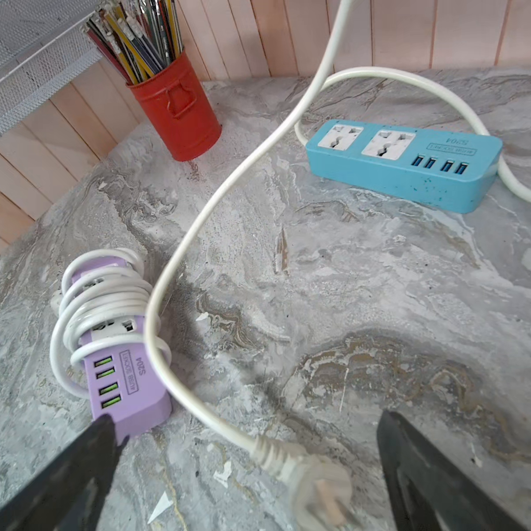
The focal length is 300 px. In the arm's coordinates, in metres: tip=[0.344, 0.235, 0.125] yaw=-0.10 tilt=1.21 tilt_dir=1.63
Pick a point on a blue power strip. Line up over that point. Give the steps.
Blue power strip: at (405, 160)
Spot straight below the gripper: (326, 478)
Gap right in the image: about 0.104 m
Gap up in the image: about 0.200 m
Image right, in the arm's axes = (cos(yaw), sin(yaw)) = (cos(-0.10), sin(-0.10)) = (0.995, -0.100)
Image up, in the arm's axes = (-sin(yaw), cos(yaw)) = (0.100, 0.995)
Move = gap right * image right + gap up * image up = 0.104 * (0.995, -0.100) + 0.200 * (0.100, 0.995) = (0.123, 0.189) m
New position = tip + move = (0.344, 0.235) + (0.123, 0.189) = (0.467, 0.424) m
Distance to move = sqrt(0.123^2 + 0.189^2) = 0.225 m
Lined up before moving (within 0.02 m)? 0.225 >= 0.02, so no
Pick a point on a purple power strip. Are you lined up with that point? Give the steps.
Purple power strip: at (119, 367)
Spot straight below the gripper: (326, 478)
Gap right in the image: about -0.134 m
Gap up in the image: about 0.064 m
Image right, in the arm's axes = (cos(yaw), sin(yaw)) = (cos(-0.10), sin(-0.10)) = (0.995, -0.100)
Image up, in the arm's axes = (-sin(yaw), cos(yaw)) = (0.100, 0.995)
Move = gap right * image right + gap up * image up = -0.134 * (0.995, -0.100) + 0.064 * (0.100, 0.995) = (-0.127, 0.077) m
New position = tip + move = (0.344, 0.235) + (-0.127, 0.077) = (0.217, 0.312) m
Distance to move = sqrt((-0.127)^2 + 0.077^2) = 0.149 m
Lined up (within 0.02 m)? 0.149 >= 0.02, so no
